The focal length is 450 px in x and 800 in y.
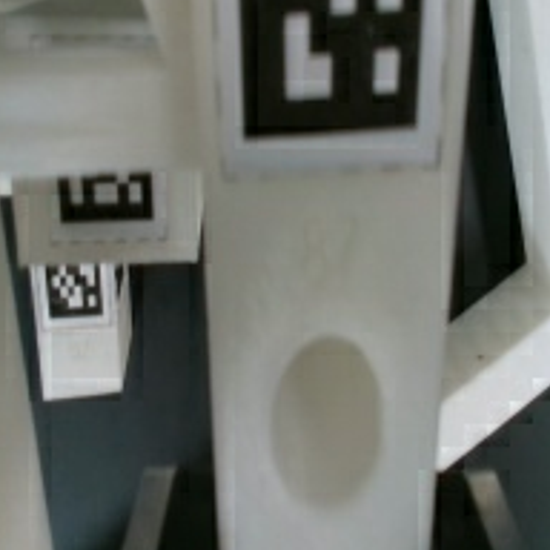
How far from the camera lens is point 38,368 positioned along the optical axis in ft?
0.71

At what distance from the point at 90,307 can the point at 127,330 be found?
0.02m

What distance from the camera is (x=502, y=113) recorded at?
21.1 centimetres

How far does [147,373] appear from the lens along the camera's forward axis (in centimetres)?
22.1

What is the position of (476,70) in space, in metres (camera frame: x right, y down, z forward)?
(0.092, -0.053, 0.205)

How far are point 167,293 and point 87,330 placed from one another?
0.134ft

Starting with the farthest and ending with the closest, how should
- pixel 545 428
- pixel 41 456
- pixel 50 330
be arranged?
1. pixel 545 428
2. pixel 41 456
3. pixel 50 330

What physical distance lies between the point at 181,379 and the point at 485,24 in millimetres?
169

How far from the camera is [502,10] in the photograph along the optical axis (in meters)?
0.19

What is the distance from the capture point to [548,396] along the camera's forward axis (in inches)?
9.72

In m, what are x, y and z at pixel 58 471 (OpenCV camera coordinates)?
(-0.106, 0.054, 0.228)

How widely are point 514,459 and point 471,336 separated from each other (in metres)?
0.07

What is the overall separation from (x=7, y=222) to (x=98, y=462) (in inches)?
3.09

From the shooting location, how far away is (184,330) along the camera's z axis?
21.8 centimetres

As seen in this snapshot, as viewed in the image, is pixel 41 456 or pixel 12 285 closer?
pixel 12 285

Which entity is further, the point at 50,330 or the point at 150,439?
the point at 150,439

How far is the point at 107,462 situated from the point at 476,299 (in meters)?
0.19

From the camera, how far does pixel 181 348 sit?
0.22 meters

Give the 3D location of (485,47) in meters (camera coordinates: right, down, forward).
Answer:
(0.096, -0.058, 0.203)

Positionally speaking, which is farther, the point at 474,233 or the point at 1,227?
the point at 474,233

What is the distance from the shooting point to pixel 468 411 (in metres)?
0.21

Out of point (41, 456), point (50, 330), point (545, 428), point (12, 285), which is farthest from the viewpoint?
point (545, 428)

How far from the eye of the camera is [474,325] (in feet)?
0.73
